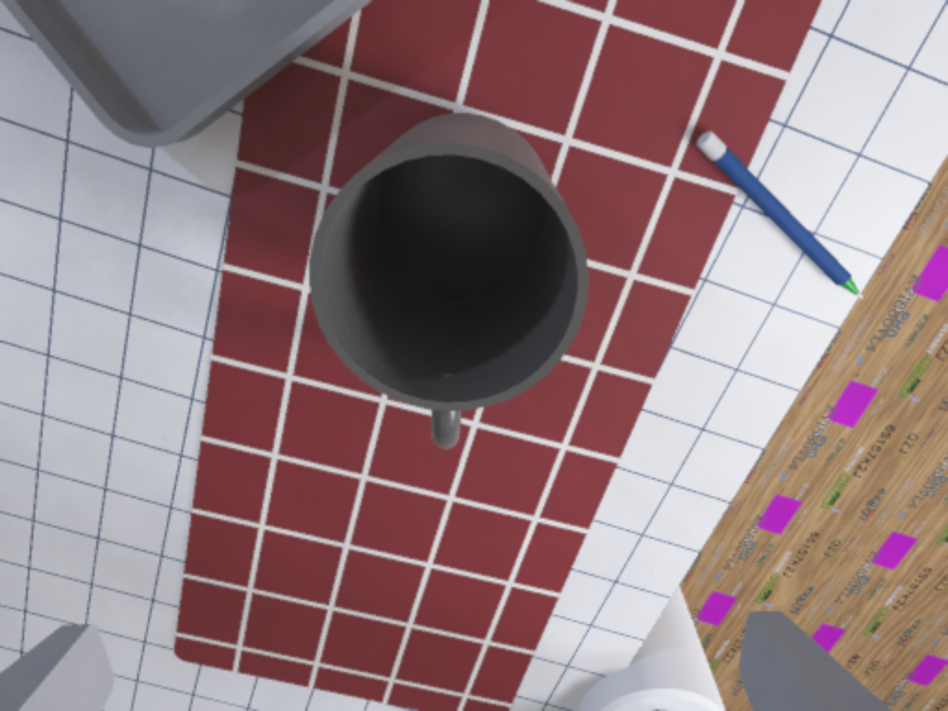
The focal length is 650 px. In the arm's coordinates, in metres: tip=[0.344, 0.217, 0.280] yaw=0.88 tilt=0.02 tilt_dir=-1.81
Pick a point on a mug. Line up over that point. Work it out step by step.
Mug: pixel (450, 269)
Spot straight below the gripper: (465, 257)
Error right in the picture ~ -0.007 m
Error up in the picture ~ -0.006 m
Picture right, in the arm's axes = (cos(yaw), sin(yaw)) = (cos(0.88), sin(0.88)) = (0.637, 0.771)
Picture up, in the arm's axes = (-sin(yaw), cos(yaw)) = (-0.771, 0.637)
Move = error right * picture right + error up * picture up = -0.007 * (0.637, 0.771) + (-0.006) * (-0.771, 0.637) = (0.000, -0.009) m
Target = tip + move = (0.344, 0.217) + (0.000, -0.009) = (0.344, 0.208) m
Length of the move = sqrt(0.000**2 + (-0.009)**2) = 0.009 m
Lined up before moving (within 0.02 m)? 0.009 < 0.02, so yes
